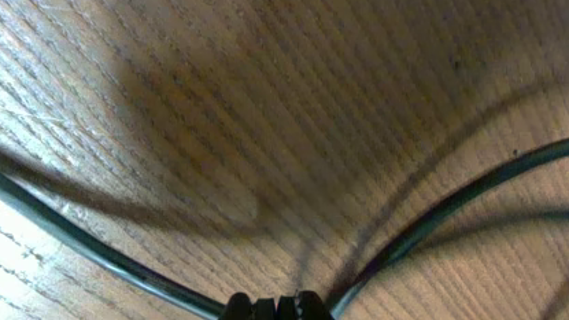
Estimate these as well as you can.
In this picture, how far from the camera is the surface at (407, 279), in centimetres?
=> approximately 13.9 cm
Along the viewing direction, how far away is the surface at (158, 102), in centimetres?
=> approximately 9.3 cm
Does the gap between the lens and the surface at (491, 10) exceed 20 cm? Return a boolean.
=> false
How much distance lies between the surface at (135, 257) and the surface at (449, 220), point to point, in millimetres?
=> approximately 90 mm
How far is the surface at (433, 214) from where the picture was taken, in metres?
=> approximately 0.132 m
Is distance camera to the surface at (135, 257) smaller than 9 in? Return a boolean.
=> true
